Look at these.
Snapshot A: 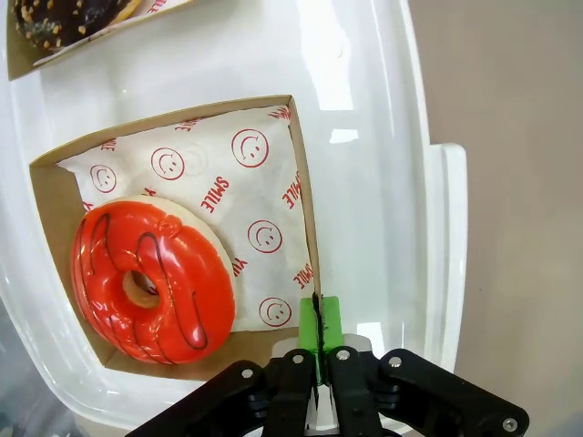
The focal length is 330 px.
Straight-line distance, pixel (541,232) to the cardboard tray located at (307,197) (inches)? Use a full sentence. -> Taking depth into account, pixel (541,232) and the cardboard tray located at (307,197) are 5.8 inches apart.
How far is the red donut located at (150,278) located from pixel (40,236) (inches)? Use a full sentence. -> The straight-line distance between the red donut located at (150,278) and pixel (40,236) is 4.4 inches.
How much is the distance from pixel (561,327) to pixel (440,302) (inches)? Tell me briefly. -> The distance separating pixel (561,327) and pixel (440,302) is roughly 5.4 inches.
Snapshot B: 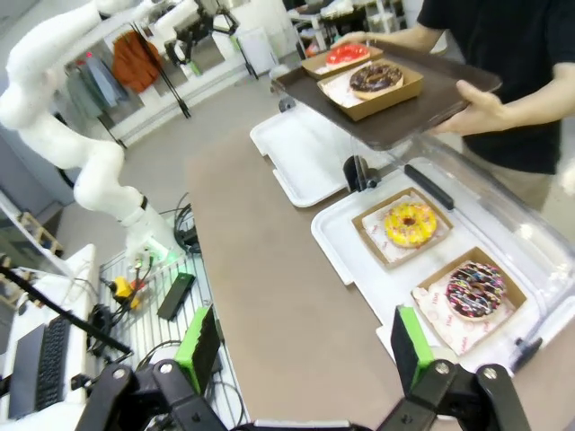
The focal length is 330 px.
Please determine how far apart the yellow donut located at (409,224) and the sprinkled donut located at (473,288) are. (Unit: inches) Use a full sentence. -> From the yellow donut located at (409,224) to the sprinkled donut located at (473,288) it is 6.9 inches.
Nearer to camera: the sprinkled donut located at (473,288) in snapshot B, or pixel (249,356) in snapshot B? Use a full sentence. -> Of the sprinkled donut located at (473,288) in snapshot B and pixel (249,356) in snapshot B, the one in front from the camera's view is the sprinkled donut located at (473,288) in snapshot B.
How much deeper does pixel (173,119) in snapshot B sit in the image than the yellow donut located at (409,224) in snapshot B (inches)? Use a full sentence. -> The distance from the camera to pixel (173,119) in snapshot B exceeds that to the yellow donut located at (409,224) in snapshot B by 142.4 inches.
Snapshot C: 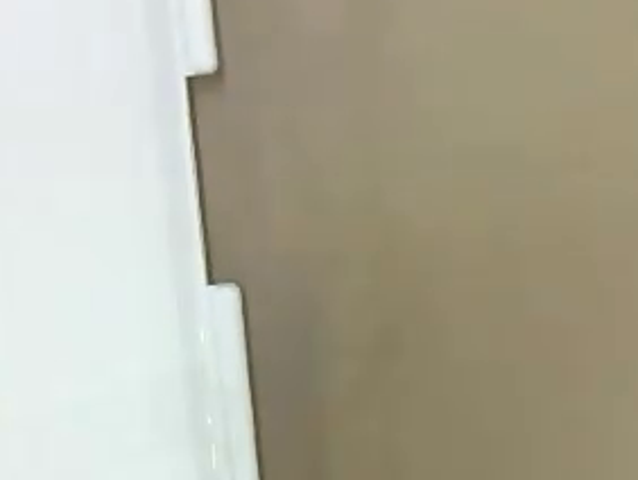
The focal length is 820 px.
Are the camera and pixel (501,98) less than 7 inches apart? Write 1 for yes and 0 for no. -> 0
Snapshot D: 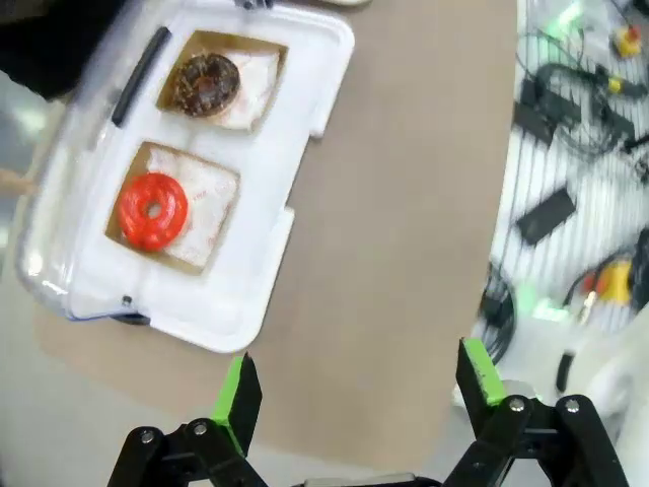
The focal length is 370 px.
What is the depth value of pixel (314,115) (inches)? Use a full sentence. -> The estimated depth of pixel (314,115) from the camera is 16.6 inches.
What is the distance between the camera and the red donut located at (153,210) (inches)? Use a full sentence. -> The red donut located at (153,210) appears at a camera distance of 16.0 inches.
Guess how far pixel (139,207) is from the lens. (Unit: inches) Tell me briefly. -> The camera sees pixel (139,207) at a depth of 15.6 inches.
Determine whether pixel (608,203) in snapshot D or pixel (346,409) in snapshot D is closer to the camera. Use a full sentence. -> When pixel (608,203) in snapshot D and pixel (346,409) in snapshot D are compared by distance to the camera, the closer is pixel (346,409) in snapshot D.
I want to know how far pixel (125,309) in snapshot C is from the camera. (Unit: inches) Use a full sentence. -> Pixel (125,309) in snapshot C lies at roughly 15.6 inches from the camera.
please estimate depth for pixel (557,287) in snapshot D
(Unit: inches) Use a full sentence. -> From where the picture was taken, pixel (557,287) in snapshot D is about 22.4 inches away.
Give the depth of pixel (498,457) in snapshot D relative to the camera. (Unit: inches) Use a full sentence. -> Seen from the camera, pixel (498,457) in snapshot D lies at a depth of 2.7 inches.
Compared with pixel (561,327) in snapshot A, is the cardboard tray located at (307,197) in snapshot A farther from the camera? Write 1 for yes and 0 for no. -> 0
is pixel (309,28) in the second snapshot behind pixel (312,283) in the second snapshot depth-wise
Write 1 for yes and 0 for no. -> 1
